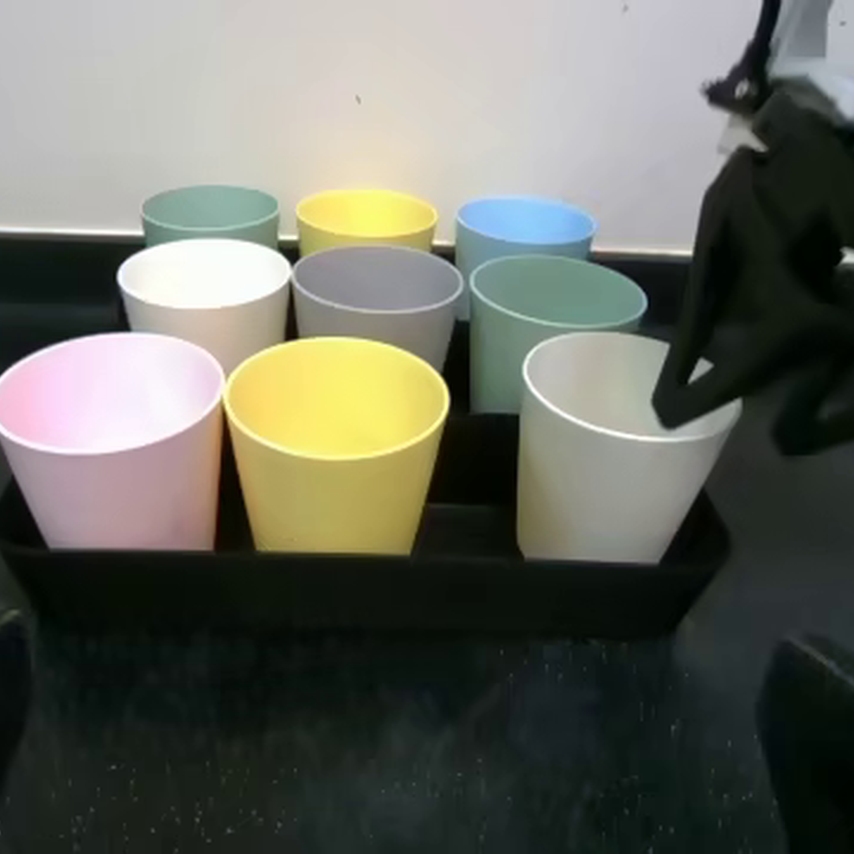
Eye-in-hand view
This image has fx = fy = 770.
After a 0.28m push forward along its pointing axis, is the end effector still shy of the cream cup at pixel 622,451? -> no
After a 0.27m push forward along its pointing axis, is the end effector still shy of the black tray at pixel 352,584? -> no
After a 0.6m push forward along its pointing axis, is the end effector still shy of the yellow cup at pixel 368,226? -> no
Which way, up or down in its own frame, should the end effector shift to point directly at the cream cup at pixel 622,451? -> down
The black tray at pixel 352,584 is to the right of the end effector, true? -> no
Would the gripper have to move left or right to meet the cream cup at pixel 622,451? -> right
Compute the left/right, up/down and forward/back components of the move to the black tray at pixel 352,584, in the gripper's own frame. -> 0.010m to the left; 0.090m down; 0.139m forward
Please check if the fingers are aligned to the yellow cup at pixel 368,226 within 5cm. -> yes
